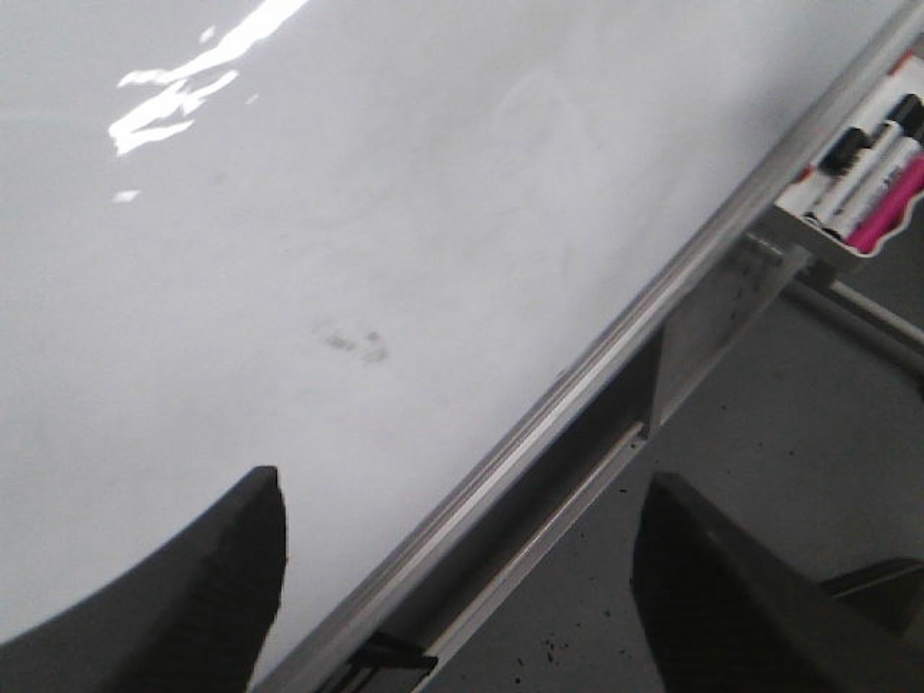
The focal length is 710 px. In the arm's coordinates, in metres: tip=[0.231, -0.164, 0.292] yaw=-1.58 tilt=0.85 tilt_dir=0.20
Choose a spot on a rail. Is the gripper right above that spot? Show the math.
Rail: at (607, 363)
Where the gripper would land: (602, 667)
Error right in the image ≈ 0.028 m
Error up in the image ≈ 0.104 m
Image right, in the arm's axes = (cos(yaw), sin(yaw)) = (cos(-1.58), sin(-1.58)) = (-0.009, -1.000)
Image up, in the arm's axes = (-sin(yaw), cos(yaw)) = (1.000, -0.009)
Move = error right × image right + error up × image up = 0.028 × (-0.009, -1.000) + 0.104 × (1.000, -0.009) = (0.104, -0.029) m
Goal = tip + move = (0.231, -0.164) + (0.104, -0.029) = (0.335, -0.193) m
Distance to move = √(0.104² + (-0.029)²) = 0.108 m
Lined up (within 0.02 m)? 0.108 ≥ 0.02, so no
